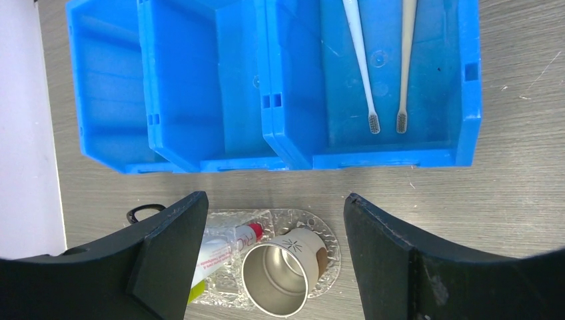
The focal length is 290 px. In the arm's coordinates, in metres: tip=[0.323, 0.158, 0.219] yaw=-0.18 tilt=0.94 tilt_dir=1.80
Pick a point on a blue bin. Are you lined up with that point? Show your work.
Blue bin: pixel (318, 135)
Where the gripper would land if lowered vertically: (361, 173)
Gap right in the picture ≈ -0.038 m
Gap up in the picture ≈ 0.043 m
Picture right, in the arm's axes = (cos(yaw), sin(yaw)) = (cos(-0.18), sin(-0.18)) = (0.984, -0.179)
Picture up, in the arm's axes = (-sin(yaw), cos(yaw)) = (0.179, 0.984)
Move = gap right × picture right + gap up × picture up = -0.038 × (0.984, -0.179) + 0.043 × (0.179, 0.984) = (-0.030, 0.049) m
Goal = tip + move = (0.323, 0.158) + (-0.030, 0.049) = (0.293, 0.207) m
Distance to move = √((-0.030)² + 0.049²) = 0.057 m
Lined up (within 0.02 m)? 0.057 ≥ 0.02, so no
